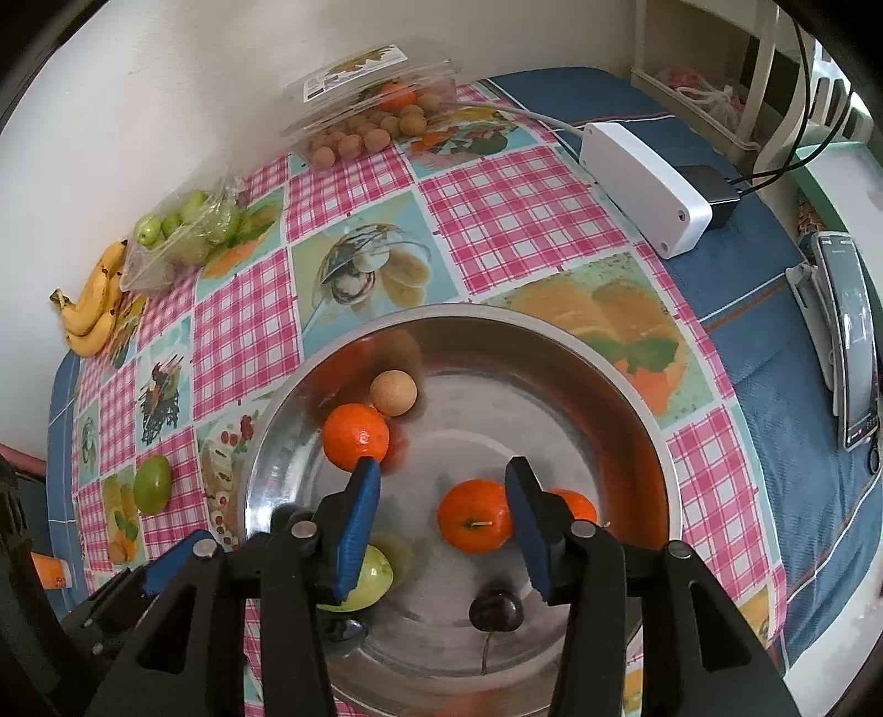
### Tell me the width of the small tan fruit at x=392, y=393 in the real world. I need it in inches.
1.0 in.

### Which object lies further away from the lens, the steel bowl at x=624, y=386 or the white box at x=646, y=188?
The white box.

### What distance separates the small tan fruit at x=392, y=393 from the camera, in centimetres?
17.7 cm.

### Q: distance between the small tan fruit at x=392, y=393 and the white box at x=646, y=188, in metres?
0.210 m.

